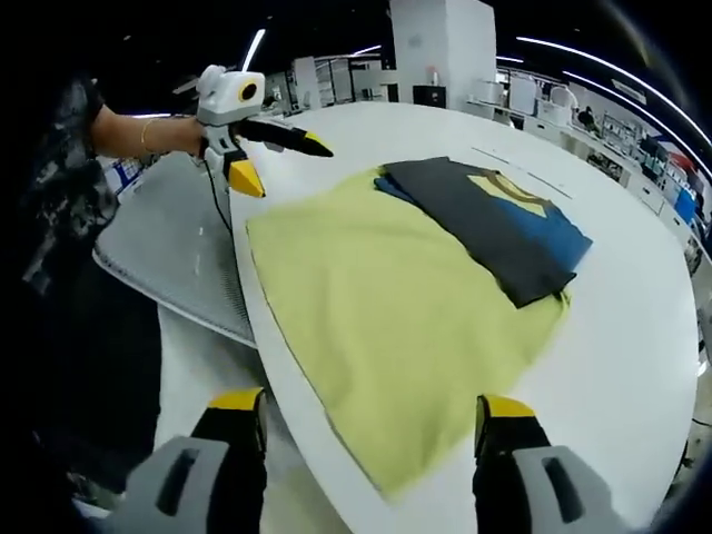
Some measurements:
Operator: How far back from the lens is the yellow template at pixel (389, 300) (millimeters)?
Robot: 204
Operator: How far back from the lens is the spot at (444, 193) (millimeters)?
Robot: 308
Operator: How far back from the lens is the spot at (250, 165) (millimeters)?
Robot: 198
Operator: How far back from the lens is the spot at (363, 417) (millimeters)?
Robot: 141
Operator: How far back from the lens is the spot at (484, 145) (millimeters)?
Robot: 507
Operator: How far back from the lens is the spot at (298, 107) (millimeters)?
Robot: 4492
